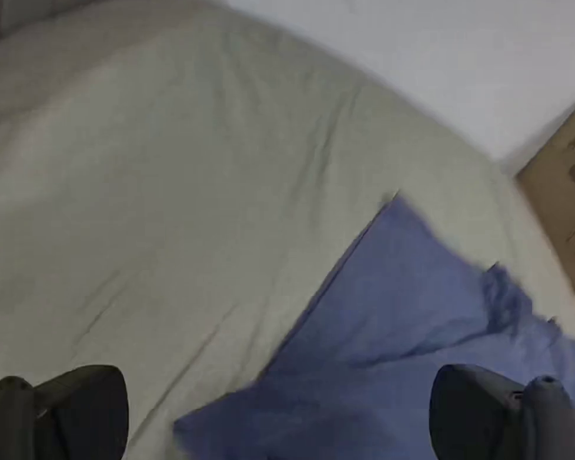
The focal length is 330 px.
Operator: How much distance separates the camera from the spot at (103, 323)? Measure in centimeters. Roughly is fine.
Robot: approx. 22 cm
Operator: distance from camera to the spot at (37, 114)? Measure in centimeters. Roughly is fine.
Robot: approx. 31 cm
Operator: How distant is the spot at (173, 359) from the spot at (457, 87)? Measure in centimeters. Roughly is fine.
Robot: approx. 116 cm
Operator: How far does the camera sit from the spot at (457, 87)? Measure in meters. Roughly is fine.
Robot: approx. 0.98 m
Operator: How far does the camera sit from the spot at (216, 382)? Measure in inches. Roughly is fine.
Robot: approx. 9 in
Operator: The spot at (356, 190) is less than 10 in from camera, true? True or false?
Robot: false
